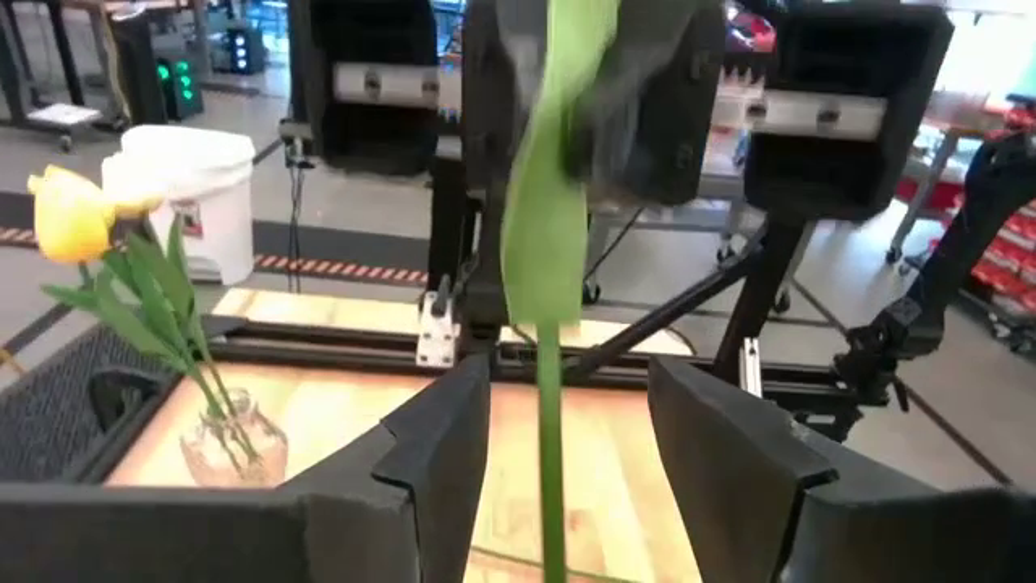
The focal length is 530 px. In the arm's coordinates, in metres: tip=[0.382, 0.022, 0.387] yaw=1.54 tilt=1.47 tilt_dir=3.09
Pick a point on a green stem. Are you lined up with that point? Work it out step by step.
Green stem: at (547, 355)
Spot straight below the gripper: (570, 388)
Offset right in the picture: about -0.006 m
Offset up in the picture: about 0.001 m
Picture right, in the arm's axes = (cos(yaw), sin(yaw)) = (cos(1.54), sin(1.54)) = (0.031, 1.000)
Picture up, in the arm's axes = (-sin(yaw), cos(yaw)) = (-1.000, 0.031)
Move = offset right * picture right + offset up * picture up = -0.006 * (0.031, 1.000) + 0.001 * (-1.000, 0.031) = (-0.001, -0.006) m
Goal = tip + move = (0.382, 0.022) + (-0.001, -0.006) = (0.381, 0.016) m
Distance to move = sqrt((-0.001)^2 + (-0.006)^2) = 0.006 m
Lined up (within 0.02 m)? 0.006 < 0.02, so yes
